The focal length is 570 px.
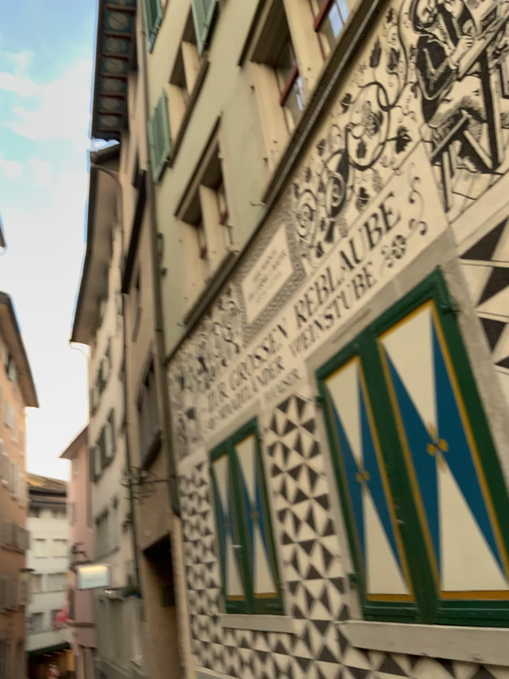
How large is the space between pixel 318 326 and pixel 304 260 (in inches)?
21.3

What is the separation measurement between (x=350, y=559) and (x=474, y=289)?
6.33ft

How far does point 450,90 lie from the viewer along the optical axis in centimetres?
265

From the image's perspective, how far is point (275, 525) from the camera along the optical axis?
14.9 feet

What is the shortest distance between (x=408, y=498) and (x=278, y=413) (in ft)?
5.68

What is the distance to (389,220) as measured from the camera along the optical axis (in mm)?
3156

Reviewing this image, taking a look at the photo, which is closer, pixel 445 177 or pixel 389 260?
pixel 445 177

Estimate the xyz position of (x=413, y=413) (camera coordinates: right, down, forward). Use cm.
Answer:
(81, 39, 294)

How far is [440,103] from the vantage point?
107 inches

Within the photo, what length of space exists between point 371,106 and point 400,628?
2888mm

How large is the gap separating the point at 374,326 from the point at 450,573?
1343 millimetres

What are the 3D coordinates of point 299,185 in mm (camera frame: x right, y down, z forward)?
(328, -1131, 4266)

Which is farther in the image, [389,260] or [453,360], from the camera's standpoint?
[389,260]

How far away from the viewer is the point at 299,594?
13.8ft

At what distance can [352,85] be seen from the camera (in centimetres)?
348

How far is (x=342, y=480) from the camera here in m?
3.66

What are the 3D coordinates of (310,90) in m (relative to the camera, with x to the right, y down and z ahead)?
(0.39, -1.76, 4.07)

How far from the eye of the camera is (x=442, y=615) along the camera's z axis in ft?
9.02

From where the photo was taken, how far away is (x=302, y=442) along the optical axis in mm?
4207

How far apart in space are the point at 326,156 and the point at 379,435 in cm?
187
